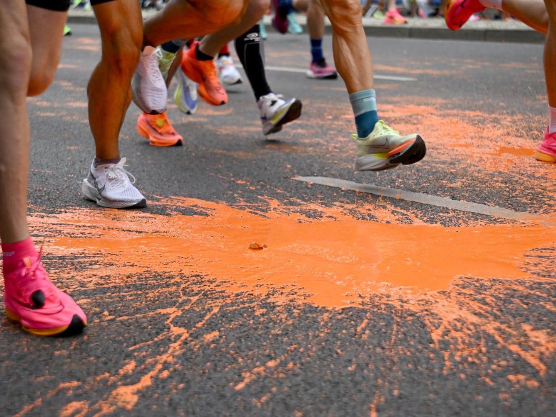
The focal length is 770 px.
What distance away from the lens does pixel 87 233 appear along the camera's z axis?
9.99 ft

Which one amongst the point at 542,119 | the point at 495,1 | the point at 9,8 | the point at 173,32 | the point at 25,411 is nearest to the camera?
the point at 25,411

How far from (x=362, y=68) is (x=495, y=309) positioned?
189 cm

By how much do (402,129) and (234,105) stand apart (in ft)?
6.17

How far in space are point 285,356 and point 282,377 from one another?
111 millimetres

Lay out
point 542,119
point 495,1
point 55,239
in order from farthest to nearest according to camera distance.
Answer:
point 542,119 → point 495,1 → point 55,239

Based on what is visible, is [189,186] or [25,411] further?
[189,186]

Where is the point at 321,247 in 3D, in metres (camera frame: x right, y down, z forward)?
(0.16, 0.14, 2.83)

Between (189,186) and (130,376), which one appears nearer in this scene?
(130,376)

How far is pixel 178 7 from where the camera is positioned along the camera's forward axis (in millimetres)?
3661

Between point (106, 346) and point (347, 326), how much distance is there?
65 cm

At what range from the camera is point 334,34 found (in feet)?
12.8

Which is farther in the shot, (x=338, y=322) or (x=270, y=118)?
(x=270, y=118)

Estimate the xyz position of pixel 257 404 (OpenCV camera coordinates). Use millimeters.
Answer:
(-46, 435, 1713)

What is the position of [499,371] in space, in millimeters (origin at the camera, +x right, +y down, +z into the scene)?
(527, 389, 1852)

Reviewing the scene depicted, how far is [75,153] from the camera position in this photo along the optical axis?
468cm

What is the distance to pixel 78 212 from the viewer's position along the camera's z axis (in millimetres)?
3362

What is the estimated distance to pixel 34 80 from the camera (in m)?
2.29

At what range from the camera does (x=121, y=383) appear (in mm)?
1805

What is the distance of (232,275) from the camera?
2.55 meters

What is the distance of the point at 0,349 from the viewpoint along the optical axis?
1.99 m

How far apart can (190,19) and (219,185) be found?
2.72ft

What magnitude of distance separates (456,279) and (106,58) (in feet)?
5.78
